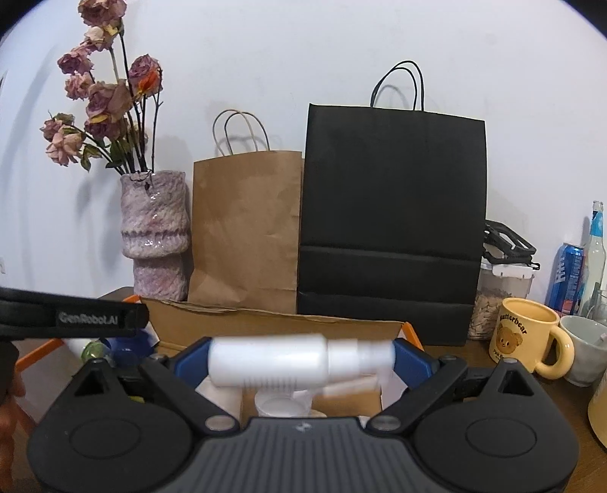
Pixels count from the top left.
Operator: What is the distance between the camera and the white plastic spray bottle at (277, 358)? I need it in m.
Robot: approximately 0.118 meters
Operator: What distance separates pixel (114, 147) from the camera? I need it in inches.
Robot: approximately 15.5 inches
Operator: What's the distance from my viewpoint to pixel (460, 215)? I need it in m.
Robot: approximately 0.327 meters
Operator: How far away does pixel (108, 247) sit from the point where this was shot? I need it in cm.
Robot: approximately 59.2 centimeters
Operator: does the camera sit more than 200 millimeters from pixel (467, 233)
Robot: yes
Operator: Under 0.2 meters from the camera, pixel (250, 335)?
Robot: no
